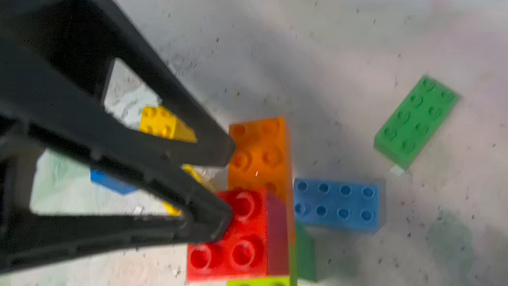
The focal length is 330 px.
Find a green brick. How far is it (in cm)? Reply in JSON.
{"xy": [425, 108], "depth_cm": 25.4}
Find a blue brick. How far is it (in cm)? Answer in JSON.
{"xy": [331, 203], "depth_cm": 24.3}
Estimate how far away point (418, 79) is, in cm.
28.6
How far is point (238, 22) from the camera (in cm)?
33.7
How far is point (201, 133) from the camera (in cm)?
15.3
